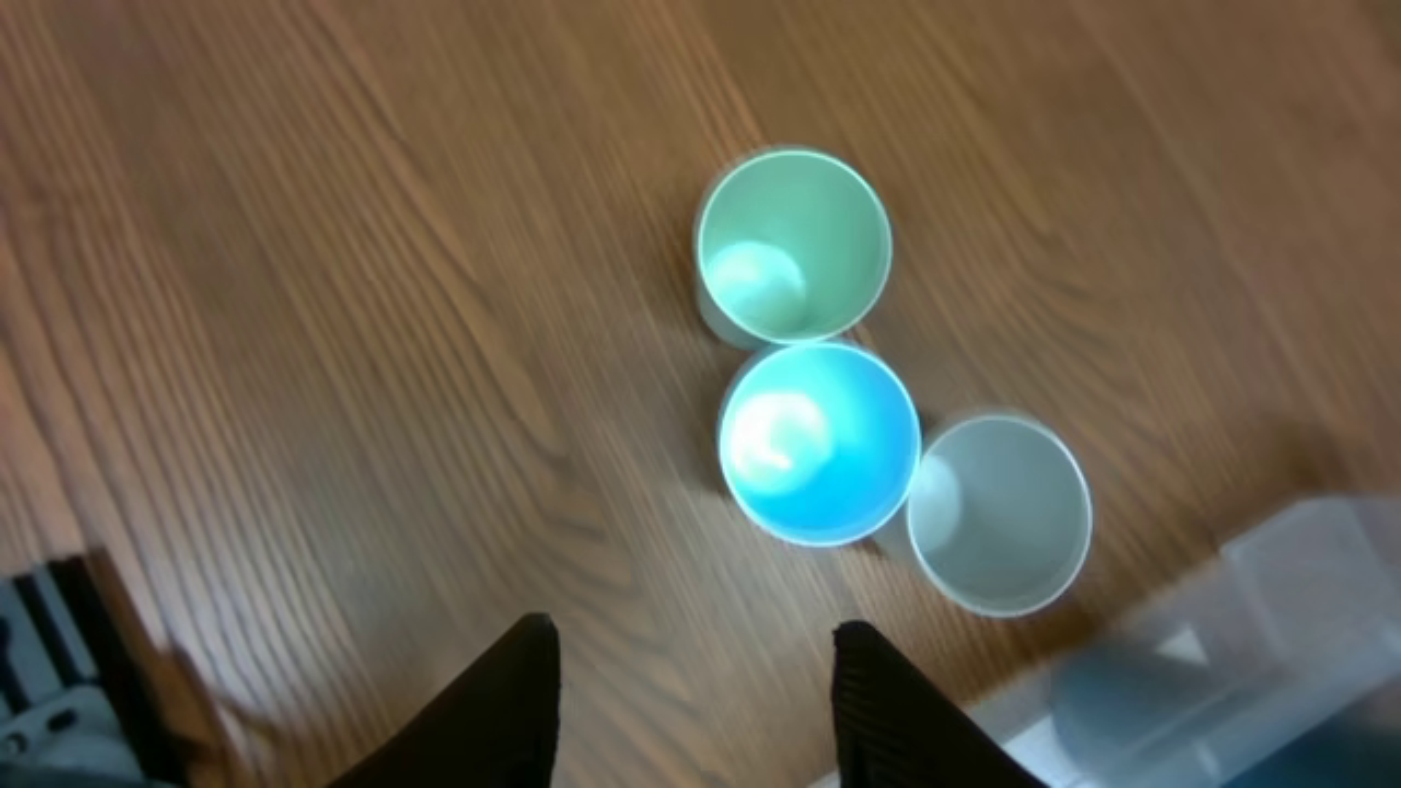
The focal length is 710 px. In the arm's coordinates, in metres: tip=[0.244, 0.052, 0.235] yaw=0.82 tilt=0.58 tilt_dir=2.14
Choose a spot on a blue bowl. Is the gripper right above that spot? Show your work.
Blue bowl: at (819, 423)
Where the gripper would land: (617, 518)
Gap right in the image ≈ 0.092 m
Gap up in the image ≈ 0.045 m
Image right, in the arm's axes = (cos(yaw), sin(yaw)) = (cos(0.82), sin(0.82)) = (0.682, 0.731)
Image up, in the arm's axes = (-sin(yaw), cos(yaw)) = (-0.731, 0.682)
Move = gap right * image right + gap up * image up = 0.092 * (0.682, 0.731) + 0.045 * (-0.731, 0.682) = (0.030, 0.098) m
Target = tip + move = (0.244, 0.052) + (0.030, 0.098) = (0.274, 0.150) m
Distance to move = sqrt(0.030^2 + 0.098^2) = 0.102 m
Lined up (within 0.02 m)? 0.102 >= 0.02, so no
